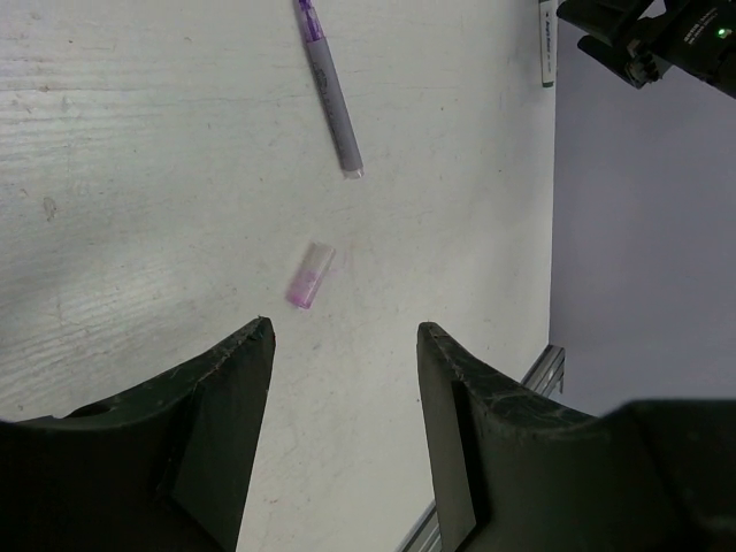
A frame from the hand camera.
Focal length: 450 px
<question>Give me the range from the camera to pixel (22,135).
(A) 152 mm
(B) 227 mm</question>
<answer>(A) 152 mm</answer>
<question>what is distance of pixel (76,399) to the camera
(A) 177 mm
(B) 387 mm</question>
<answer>(A) 177 mm</answer>
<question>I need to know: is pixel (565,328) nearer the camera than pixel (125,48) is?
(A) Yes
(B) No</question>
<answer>(B) No</answer>
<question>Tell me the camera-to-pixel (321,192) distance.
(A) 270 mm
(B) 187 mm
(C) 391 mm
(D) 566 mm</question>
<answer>(A) 270 mm</answer>
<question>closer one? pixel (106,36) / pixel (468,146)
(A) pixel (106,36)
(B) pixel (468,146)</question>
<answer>(A) pixel (106,36)</answer>
